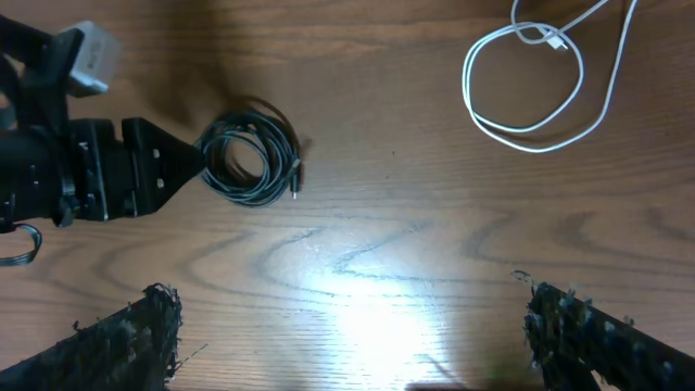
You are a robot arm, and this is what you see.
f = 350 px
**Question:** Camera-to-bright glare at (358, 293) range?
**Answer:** About 391 mm.

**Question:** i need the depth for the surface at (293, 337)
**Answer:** About 410 mm.

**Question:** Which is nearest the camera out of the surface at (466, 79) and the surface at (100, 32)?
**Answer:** The surface at (100, 32).

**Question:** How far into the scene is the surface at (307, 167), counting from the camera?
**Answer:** About 381 mm.

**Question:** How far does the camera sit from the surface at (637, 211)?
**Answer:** About 339 mm.

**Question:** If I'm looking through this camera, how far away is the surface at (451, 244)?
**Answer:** About 369 mm.

